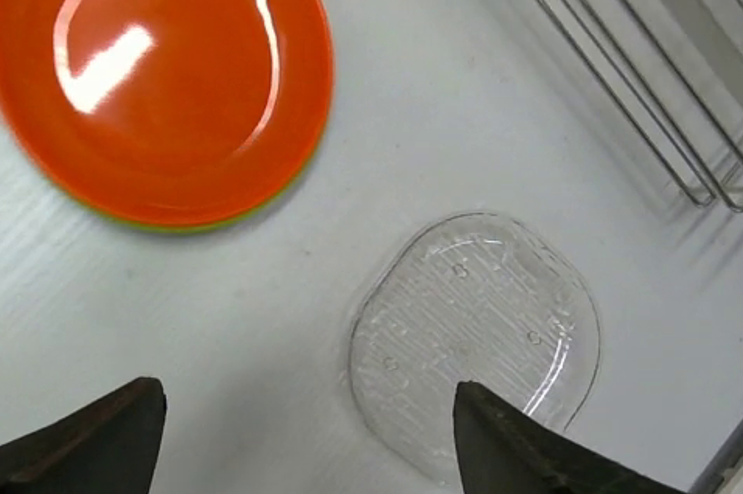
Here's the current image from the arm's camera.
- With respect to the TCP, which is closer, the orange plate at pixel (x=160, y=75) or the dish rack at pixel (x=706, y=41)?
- the orange plate
